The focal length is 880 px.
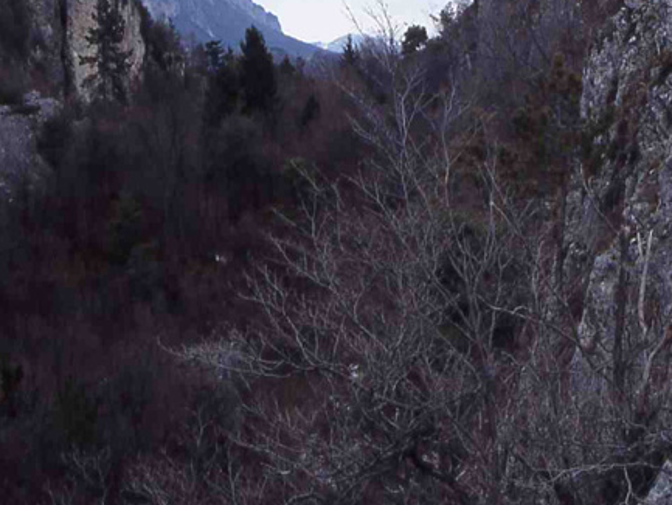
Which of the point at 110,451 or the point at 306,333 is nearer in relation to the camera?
the point at 306,333

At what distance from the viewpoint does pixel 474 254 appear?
442 inches

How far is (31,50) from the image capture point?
1664 inches

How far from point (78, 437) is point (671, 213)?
45.0 feet

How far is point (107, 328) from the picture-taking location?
25.7 metres

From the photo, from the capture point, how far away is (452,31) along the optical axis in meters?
34.3

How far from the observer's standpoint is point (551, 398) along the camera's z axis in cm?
842

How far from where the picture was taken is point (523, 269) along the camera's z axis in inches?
411

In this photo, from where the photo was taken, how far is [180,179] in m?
30.8

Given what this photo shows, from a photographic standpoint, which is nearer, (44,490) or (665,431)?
(665,431)

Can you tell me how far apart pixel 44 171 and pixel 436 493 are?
2384cm

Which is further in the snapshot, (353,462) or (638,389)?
(353,462)

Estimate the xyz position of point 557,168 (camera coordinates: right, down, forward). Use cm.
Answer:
(346, -130, 1343)

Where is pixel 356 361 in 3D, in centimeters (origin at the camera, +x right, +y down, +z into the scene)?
(31, 155, 1286)

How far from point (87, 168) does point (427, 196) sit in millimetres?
22413

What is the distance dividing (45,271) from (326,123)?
11.0m

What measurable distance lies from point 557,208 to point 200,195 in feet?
62.5

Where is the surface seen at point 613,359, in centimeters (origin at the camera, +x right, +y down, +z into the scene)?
(216, 83, 678)

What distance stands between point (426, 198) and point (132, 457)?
465 inches

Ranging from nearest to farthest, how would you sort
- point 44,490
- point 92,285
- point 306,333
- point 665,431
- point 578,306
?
1. point 665,431
2. point 578,306
3. point 306,333
4. point 44,490
5. point 92,285

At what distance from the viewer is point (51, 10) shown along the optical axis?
1731 inches

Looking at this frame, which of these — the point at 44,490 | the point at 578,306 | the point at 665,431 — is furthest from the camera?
the point at 44,490

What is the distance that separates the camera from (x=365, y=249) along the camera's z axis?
38.6ft
